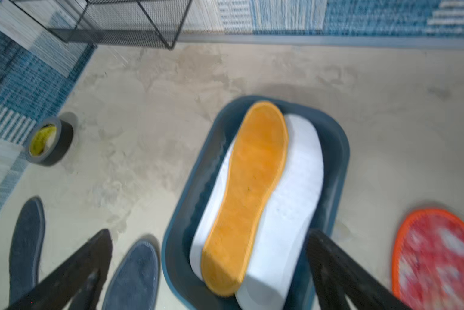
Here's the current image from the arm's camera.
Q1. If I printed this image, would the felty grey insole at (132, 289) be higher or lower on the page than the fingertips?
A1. lower

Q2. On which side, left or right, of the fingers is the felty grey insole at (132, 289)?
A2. left

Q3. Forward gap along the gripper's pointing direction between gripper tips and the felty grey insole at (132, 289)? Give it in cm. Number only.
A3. 10.5

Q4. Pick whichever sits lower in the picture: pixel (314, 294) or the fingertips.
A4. pixel (314, 294)

